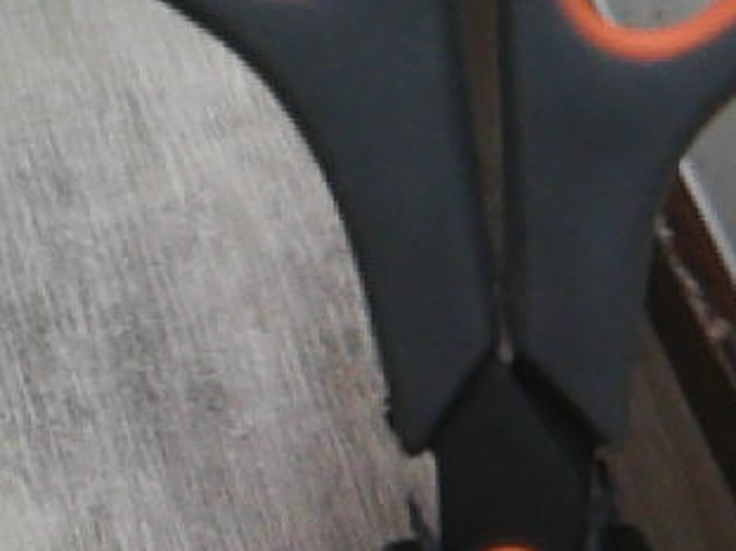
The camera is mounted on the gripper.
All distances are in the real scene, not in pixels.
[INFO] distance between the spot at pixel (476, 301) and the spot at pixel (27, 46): 18.2cm
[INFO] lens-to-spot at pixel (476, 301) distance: 10.2cm
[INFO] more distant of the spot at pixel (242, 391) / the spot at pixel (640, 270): the spot at pixel (242, 391)
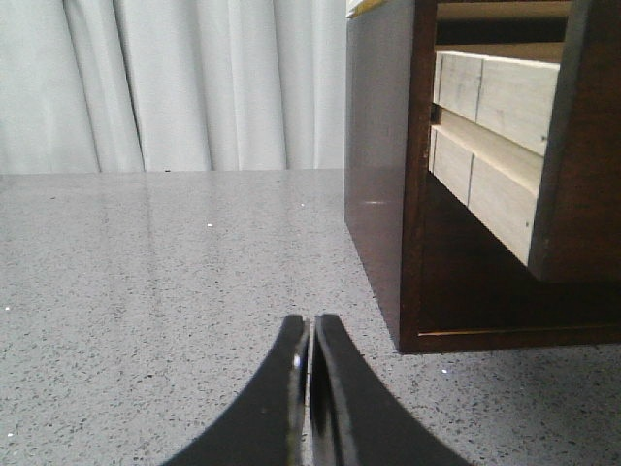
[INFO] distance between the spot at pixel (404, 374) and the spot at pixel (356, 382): 20.9cm
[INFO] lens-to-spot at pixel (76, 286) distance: 39.1cm
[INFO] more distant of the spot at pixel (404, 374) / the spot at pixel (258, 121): the spot at pixel (258, 121)
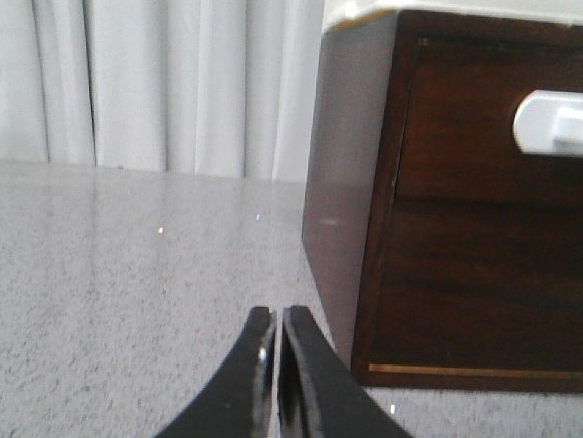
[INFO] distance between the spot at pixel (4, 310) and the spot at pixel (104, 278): 7.6cm
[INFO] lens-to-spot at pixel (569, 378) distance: 30.9cm
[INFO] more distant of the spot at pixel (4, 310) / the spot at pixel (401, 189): the spot at pixel (4, 310)
